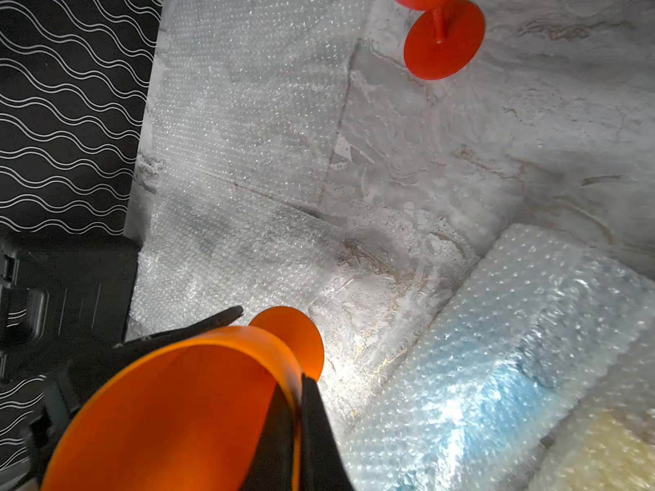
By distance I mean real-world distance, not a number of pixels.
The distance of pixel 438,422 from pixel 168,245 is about 19 in.
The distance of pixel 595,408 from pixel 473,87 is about 11 in.
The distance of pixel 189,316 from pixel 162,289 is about 3 in.
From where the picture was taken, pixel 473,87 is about 11 in away.
